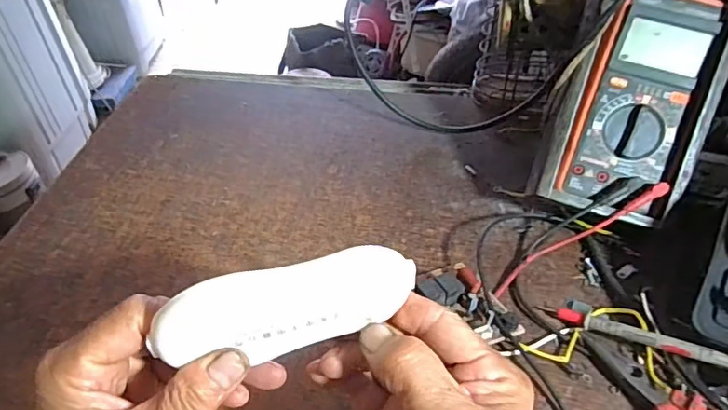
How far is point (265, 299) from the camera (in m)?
0.230
